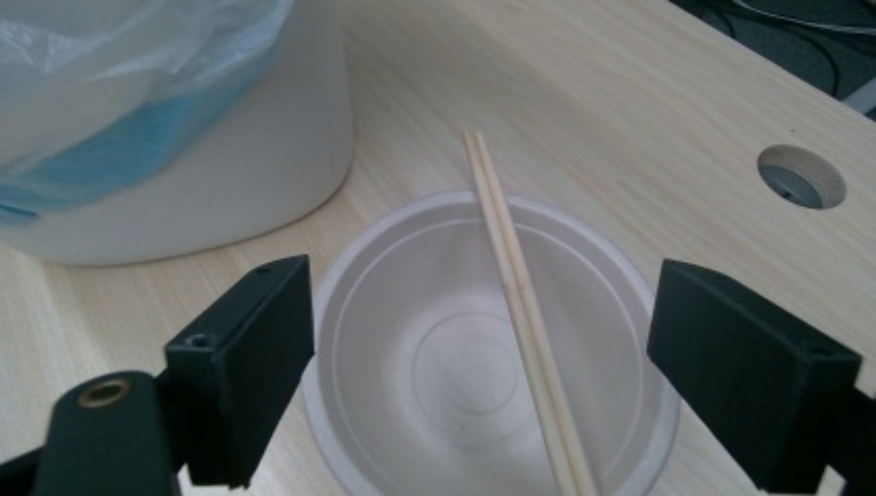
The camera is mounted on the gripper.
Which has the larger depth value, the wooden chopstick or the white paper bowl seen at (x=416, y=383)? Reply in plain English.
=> When the wooden chopstick and the white paper bowl seen at (x=416, y=383) are compared by camera distance, the farther is the white paper bowl.
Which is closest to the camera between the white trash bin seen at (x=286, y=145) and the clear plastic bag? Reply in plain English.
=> Of the two, the white trash bin seen at (x=286, y=145) and the clear plastic bag, the one nearest the camera is the clear plastic bag.
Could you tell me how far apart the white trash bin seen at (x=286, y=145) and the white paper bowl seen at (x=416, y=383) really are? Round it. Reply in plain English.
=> Taking depth into account, the white trash bin seen at (x=286, y=145) and the white paper bowl seen at (x=416, y=383) are 12 cm apart.
